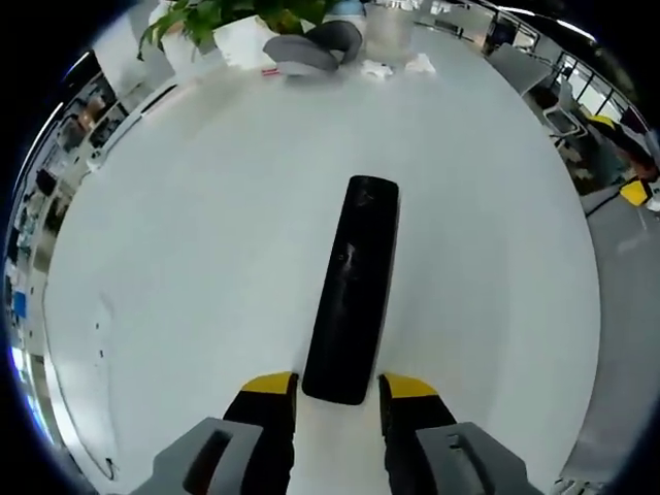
> Depth to point [441, 383], please. Roughly is fine.
The picture puts point [441, 383] at a depth of 0.12 m.
> Which has the lower depth value, the white table seen at [186, 268] or the long black remote seen at [353, 289]?
In the depth comparison of the white table seen at [186, 268] and the long black remote seen at [353, 289], the closer one is the long black remote.
> distance camera point [452, 182]
Roughly is fine.
Relative to the camera, point [452, 182] sits at a depth of 0.17 m.
> What depth does the camera see point [333, 89] at? Roughly is fine.
From the look of it, point [333, 89] is 0.22 m from the camera.
> From this vantage point, how far off is point [476, 380]? Roughly is fine.
From the look of it, point [476, 380] is 0.12 m from the camera.
> how far away is point [216, 125] from the camera in this shot
Roughly is fine.
Measured from the camera, point [216, 125] is 0.21 m away.
